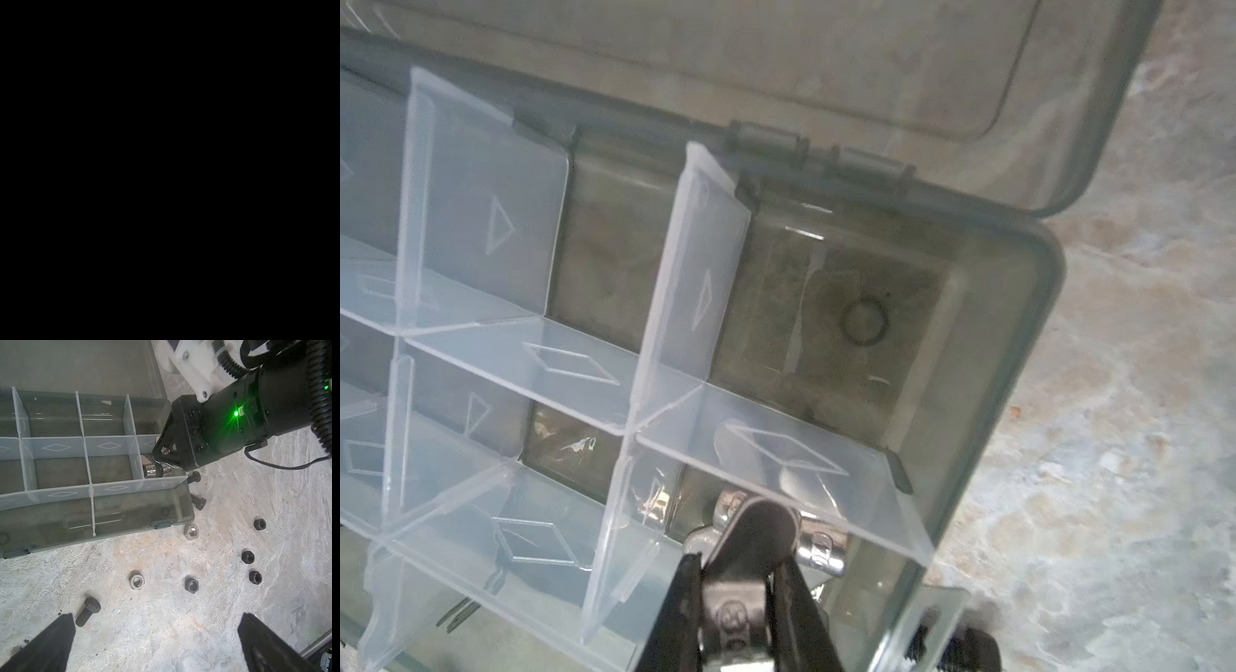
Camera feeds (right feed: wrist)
| the grey wing nut located at x=750, y=524 left-right offset | right by 4mm |
| depth of the grey wing nut located at x=750, y=524 | 89mm |
